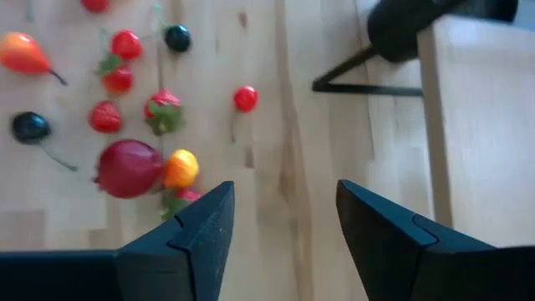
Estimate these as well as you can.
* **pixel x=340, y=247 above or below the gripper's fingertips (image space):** below
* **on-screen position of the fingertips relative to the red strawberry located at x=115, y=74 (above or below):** below
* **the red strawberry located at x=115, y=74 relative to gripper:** 13.8 centimetres to the left, 3.4 centimetres up and 14.2 centimetres forward
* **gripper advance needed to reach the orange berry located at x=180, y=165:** 11.0 centimetres
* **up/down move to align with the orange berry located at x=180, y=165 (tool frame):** 3.6 centimetres down
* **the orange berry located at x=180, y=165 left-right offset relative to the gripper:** 8.0 centimetres to the left
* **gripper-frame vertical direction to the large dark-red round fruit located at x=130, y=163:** down
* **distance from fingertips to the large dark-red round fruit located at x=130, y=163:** 14.4 centimetres
